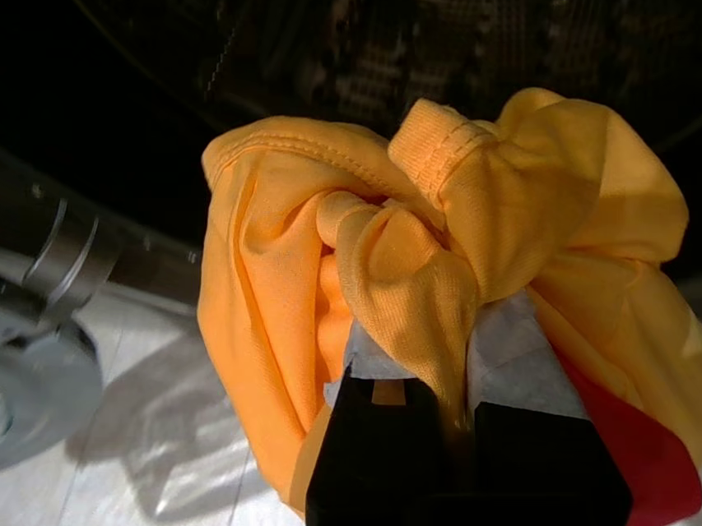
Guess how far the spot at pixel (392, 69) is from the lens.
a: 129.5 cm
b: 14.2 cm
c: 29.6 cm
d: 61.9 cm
d
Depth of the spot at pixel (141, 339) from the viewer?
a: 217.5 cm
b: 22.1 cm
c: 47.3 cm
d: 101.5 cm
d
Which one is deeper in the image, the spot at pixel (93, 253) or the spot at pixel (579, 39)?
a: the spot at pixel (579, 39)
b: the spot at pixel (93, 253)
a
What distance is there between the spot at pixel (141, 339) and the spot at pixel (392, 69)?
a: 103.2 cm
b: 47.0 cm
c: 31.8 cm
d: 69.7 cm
d
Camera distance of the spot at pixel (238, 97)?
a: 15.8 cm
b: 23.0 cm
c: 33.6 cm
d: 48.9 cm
d
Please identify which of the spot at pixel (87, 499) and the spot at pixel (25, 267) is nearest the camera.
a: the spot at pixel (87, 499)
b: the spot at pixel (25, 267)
b
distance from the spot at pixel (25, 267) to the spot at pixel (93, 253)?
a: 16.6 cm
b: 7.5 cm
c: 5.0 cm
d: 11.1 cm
c
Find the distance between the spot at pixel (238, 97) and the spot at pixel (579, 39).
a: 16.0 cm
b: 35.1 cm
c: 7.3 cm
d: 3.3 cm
b
